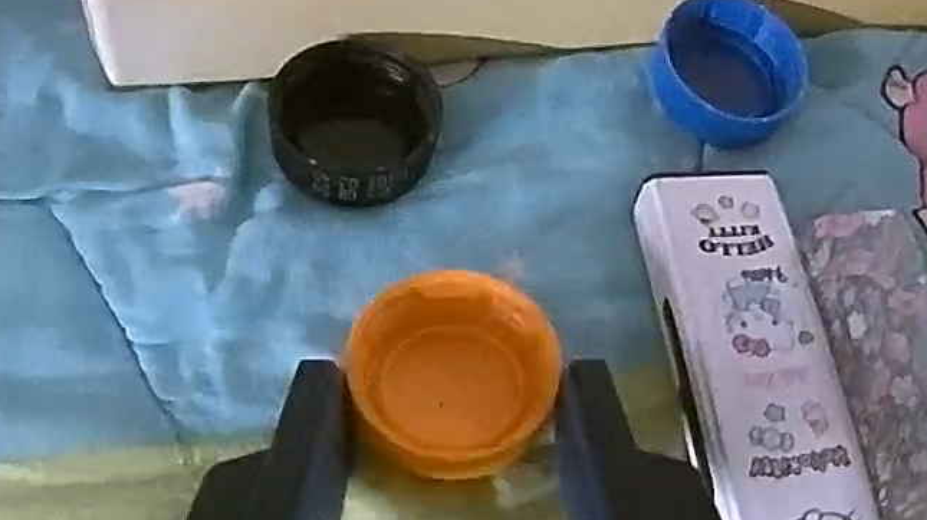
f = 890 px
1. I need the light orange cap at <454, 392> at the tray at <611, 2>. Do I move it left or right in the picture?
right
2. Using the flowered box at <913, 392> as the anchor, say whether the light orange cap at <454, 392> is right or left of it in the image.
left
3. I'm curious, is the blue cap at <726, 65> wider than 8 cm?
no
4. Where the flowered box at <913, 392> currently is, that's where the blue cap at <726, 65> should go; what's the move in the camera's left/right, up/down and forward/back directions? In cm, please. A rough figure will do.
right: 1 cm, then down: 5 cm, then back: 6 cm
5. Vertical direction only, in the image: which way is the tray at <611, 2> from the light orange cap at <454, 392>, up or down?
up
6. Horizontal position check: is the white cartoon-printed box at <756, 392> right or left of the tray at <611, 2> in the image?
right
7. In the camera image, is the black cap at <357, 137> up or down from the tray at <611, 2>?
down
8. Relative to the flowered box at <913, 392>, which way is the black cap at <357, 137> in the photo: right or left?
left
